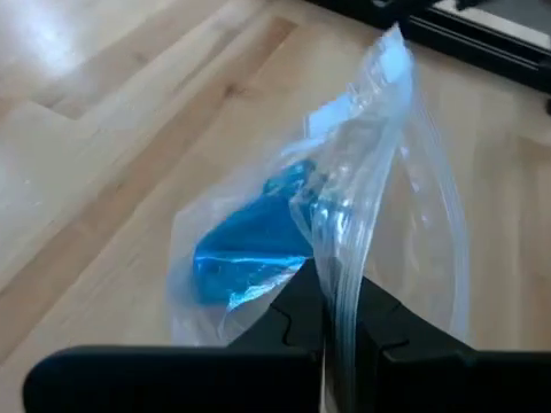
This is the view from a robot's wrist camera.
Q1. Which one is farther, camera-wise: pixel column 209, row 102 or pixel column 242, row 21?
A1. pixel column 242, row 21

Q2. What's the distance from my viewpoint to pixel column 321, row 72?
A2. 15.3 inches

Q3. Pick the nearer of pixel column 524, row 177 and pixel column 362, row 388.
A3. pixel column 362, row 388

Q4. What depth does the camera see pixel column 140, row 68 at?
A4. 13.5 inches

Q5. Checking: how far is pixel column 61, row 51 from my camera right now?
A5. 13.3 inches

Q6. Compute the norm of the vector from pixel column 209, row 102 to pixel column 362, row 388.
A6. 11.9 inches

